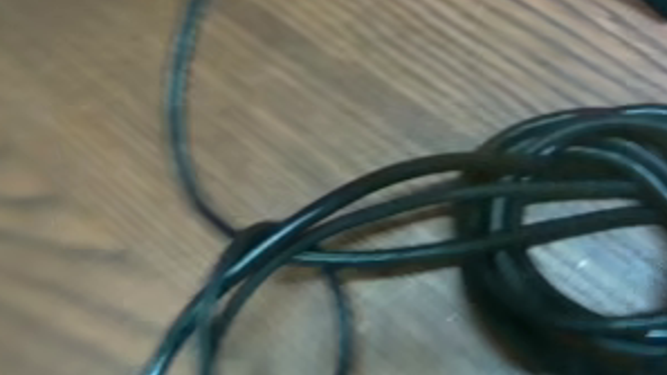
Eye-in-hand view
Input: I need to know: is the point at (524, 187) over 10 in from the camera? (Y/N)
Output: N
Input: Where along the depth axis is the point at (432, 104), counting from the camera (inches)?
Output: 9 in
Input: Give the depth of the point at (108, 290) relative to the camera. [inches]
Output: 9 in
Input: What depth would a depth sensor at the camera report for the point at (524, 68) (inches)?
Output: 9 in
